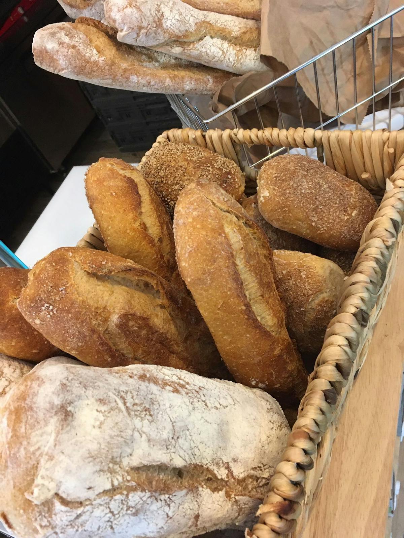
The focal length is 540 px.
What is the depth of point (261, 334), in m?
0.556
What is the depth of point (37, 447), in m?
0.444
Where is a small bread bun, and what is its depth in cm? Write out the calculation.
Position in the image: (131, 216)
Opposite edges: (96, 162), (171, 277)
Size in pixels = √((171 - 96)² + (277 - 162)²) = 137 px
Actual size ≈ 16.8 cm
Depth = focal length · actual size / size in pixels = 540 · 16.8 / 137 = 66.2 cm
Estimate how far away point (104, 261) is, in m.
0.578
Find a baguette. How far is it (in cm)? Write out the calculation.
Position in the image: (237, 289)
Opposite edges: (192, 184), (284, 404)
Size in pixels = √((284 - 192)² + (404 - 184)²) = 238 px
Actual size ≈ 24.4 cm
Depth = focal length · actual size / size in pixels = 540 · 24.4 / 238 = 55.4 cm
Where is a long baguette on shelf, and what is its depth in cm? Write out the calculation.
Position in the image: (118, 61)
Opposite edges: (34, 40), (220, 85)
Size in pixels = √((220 - 34)² + (85 - 40)²) = 191 px
Actual size ≈ 29.4 cm
Depth = focal length · actual size / size in pixels = 540 · 29.4 / 191 = 83.1 cm
